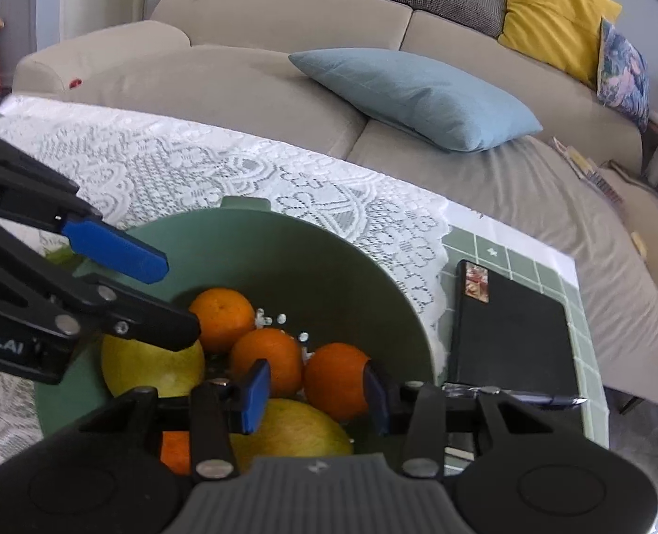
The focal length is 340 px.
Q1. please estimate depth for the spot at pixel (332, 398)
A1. Approx. 6.6 inches

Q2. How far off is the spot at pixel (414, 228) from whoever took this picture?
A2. Approx. 15.5 inches

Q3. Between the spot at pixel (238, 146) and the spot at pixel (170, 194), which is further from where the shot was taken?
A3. The spot at pixel (238, 146)

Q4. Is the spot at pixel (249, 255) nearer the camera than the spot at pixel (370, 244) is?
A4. Yep

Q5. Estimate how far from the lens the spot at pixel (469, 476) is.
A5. Approx. 1.9 inches

